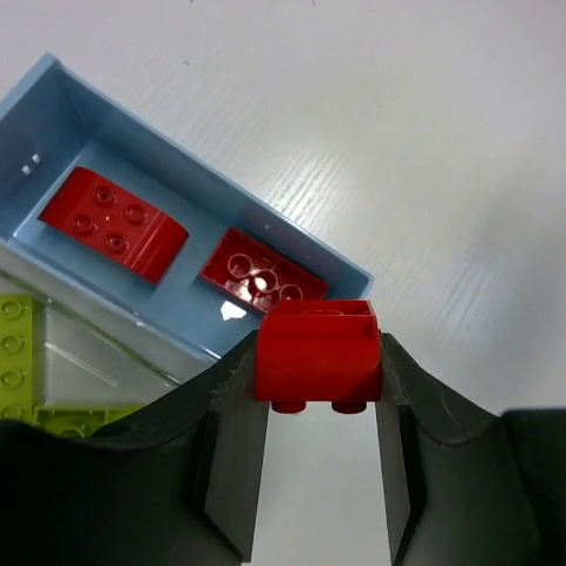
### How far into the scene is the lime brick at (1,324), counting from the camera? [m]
approximately 0.212m

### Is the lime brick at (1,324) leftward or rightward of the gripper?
left

